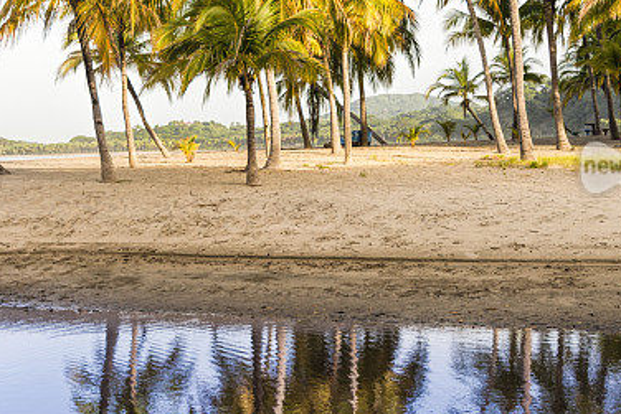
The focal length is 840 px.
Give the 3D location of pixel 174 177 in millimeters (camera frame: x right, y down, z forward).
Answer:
(-3642, -802, 22358)

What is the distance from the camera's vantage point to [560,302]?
948 centimetres

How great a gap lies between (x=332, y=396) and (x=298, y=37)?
19020mm

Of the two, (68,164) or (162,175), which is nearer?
(162,175)

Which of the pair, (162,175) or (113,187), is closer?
(113,187)

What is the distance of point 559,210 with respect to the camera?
1446cm

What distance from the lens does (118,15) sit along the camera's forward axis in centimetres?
2112

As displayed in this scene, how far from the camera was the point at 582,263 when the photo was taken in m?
11.6

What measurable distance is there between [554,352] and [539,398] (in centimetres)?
149

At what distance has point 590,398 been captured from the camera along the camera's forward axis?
590 cm

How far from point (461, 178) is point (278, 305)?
34.8ft

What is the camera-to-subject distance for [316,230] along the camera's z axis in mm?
13997

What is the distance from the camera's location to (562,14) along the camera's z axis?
31.7 meters

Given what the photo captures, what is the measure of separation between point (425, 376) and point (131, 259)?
7.12 metres

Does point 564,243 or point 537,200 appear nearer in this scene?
point 564,243

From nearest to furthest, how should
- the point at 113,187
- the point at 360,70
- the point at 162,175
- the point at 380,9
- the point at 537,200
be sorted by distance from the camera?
1. the point at 537,200
2. the point at 113,187
3. the point at 162,175
4. the point at 380,9
5. the point at 360,70

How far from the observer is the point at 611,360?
6976 millimetres

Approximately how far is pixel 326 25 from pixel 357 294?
1566 cm

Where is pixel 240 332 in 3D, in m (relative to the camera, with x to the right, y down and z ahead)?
(-0.69, 1.23, 8.31)

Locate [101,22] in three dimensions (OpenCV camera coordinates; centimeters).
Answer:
(-514, -455, 2036)

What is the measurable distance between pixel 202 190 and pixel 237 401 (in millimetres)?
12455

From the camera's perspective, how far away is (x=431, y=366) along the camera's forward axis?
688cm

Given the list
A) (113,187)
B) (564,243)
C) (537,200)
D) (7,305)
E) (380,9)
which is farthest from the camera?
(380,9)
